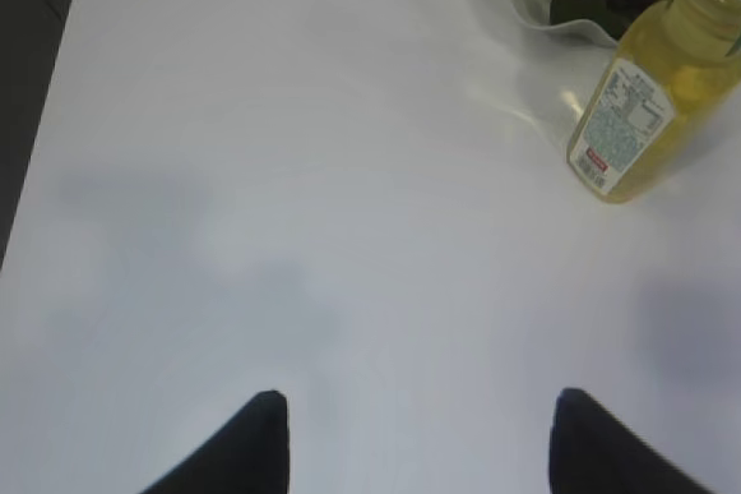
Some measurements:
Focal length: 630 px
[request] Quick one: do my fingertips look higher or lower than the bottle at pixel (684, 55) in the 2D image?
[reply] lower
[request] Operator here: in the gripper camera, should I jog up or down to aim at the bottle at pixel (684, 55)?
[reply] up
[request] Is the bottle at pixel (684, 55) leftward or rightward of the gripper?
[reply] right
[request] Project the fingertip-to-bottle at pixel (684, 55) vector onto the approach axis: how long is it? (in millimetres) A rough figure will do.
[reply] 205
